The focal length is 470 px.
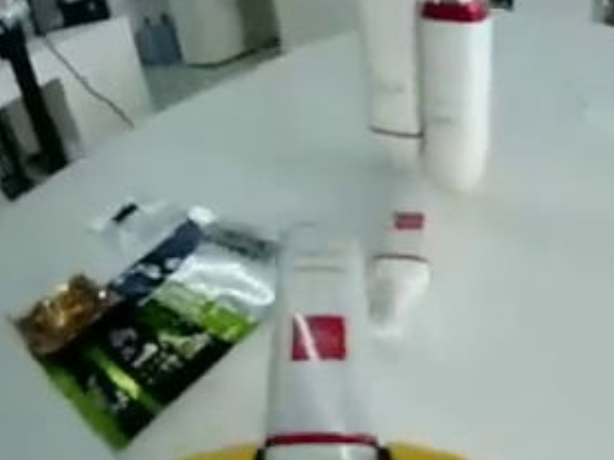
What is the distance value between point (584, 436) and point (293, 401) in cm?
13.1

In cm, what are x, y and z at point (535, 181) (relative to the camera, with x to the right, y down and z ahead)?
(16.4, -3.6, 30.2)

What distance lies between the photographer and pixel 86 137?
1818 millimetres

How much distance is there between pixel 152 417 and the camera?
186mm

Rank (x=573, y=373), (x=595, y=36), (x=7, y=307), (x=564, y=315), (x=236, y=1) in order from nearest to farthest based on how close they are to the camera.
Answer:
(x=573, y=373)
(x=564, y=315)
(x=7, y=307)
(x=595, y=36)
(x=236, y=1)

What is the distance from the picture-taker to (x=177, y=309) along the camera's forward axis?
0.244 m

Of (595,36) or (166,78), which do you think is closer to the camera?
(595,36)

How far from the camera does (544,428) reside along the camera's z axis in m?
0.158

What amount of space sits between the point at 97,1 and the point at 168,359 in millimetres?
4718

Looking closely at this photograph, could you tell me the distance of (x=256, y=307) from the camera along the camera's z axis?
23.7cm

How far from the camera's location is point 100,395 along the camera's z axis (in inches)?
7.84

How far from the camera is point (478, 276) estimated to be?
0.236 metres

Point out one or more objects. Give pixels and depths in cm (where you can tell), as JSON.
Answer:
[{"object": "white tube", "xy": [384, 23], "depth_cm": 26.3}, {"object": "red label", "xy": [318, 337], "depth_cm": 12.1}, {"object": "red band", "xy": [456, 12]}]

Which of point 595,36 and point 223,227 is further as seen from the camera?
point 595,36

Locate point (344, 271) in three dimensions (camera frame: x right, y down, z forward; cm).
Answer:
(1.2, 1.3, 14.4)

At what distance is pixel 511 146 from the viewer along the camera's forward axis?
1.148 feet

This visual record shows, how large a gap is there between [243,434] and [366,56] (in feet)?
0.788

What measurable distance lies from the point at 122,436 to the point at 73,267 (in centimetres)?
15.9
